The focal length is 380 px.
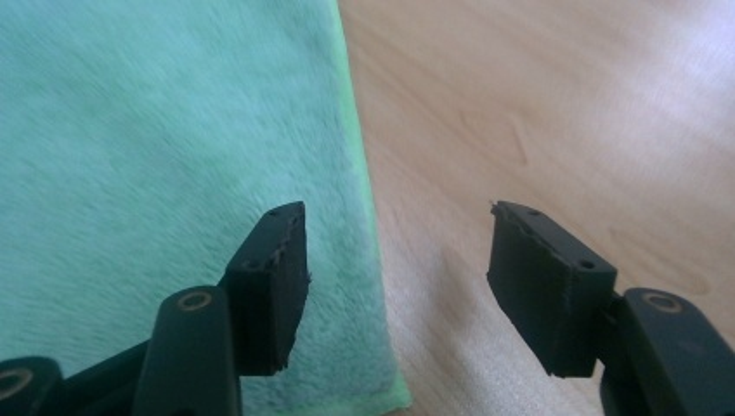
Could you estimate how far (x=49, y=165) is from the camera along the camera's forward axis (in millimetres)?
104

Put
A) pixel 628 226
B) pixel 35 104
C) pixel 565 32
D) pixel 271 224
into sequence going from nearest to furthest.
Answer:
pixel 271 224, pixel 35 104, pixel 628 226, pixel 565 32

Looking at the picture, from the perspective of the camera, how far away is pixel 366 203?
4.70 inches

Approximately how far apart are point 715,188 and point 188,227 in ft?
0.62

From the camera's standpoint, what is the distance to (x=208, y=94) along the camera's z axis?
0.396ft

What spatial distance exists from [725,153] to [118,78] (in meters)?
0.23

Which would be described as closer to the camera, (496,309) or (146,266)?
(146,266)

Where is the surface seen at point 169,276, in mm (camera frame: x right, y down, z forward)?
(-50, 17, 95)

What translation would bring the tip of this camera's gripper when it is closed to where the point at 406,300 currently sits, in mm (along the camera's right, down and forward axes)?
(4, 24, 10)

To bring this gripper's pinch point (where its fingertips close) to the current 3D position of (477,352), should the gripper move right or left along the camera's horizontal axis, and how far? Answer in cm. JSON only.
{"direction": "right", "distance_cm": 2.6}

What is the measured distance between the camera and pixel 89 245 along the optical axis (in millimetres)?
96

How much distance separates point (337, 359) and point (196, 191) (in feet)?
0.19

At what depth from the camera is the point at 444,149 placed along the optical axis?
145mm

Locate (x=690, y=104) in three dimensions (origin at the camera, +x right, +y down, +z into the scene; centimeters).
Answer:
(13.9, -4.4, 16.0)

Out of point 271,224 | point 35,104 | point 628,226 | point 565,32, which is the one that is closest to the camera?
point 271,224

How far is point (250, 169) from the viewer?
107 millimetres

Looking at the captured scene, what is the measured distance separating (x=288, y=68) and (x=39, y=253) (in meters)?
0.09

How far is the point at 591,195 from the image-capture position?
141 millimetres

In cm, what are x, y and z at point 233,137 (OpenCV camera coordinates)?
(-4.0, -2.1, 11.2)

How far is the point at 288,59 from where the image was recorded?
13.1cm

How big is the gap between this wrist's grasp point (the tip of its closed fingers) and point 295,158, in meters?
0.04

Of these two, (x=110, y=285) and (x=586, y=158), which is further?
(x=586, y=158)

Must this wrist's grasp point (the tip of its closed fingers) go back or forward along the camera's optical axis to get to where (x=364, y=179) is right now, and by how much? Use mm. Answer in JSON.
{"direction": "forward", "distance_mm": 20}

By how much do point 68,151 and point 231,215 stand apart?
53 millimetres

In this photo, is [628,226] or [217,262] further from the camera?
[628,226]

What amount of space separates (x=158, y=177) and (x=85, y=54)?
0.206 ft

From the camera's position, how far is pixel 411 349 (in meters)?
0.12
